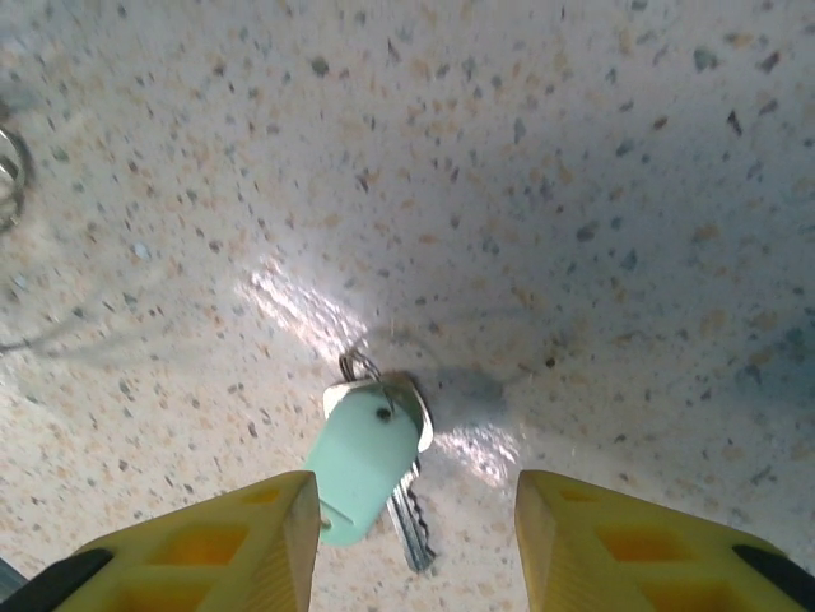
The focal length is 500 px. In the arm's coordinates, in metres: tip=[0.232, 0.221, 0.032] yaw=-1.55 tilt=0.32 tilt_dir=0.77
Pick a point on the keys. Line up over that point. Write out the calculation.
Keys: at (369, 469)
Spot straight below the gripper: (438, 439)
Gap right in the picture ≈ -0.015 m
Gap up in the picture ≈ -0.007 m
Picture right, in the arm's axes = (cos(yaw), sin(yaw)) = (cos(-1.55), sin(-1.55)) = (0.021, -1.000)
Picture up, in the arm's axes = (-sin(yaw), cos(yaw)) = (1.000, 0.021)
Move = gap right × picture right + gap up × picture up = -0.015 × (0.021, -1.000) + (-0.007) × (1.000, 0.021) = (-0.007, 0.015) m
Goal = tip + move = (0.232, 0.221) + (-0.007, 0.015) = (0.225, 0.236) m
Distance to move = √((-0.007)² + 0.015²) = 0.017 m
Already lined up (within 0.02 m)? 0.017 < 0.02, so yes
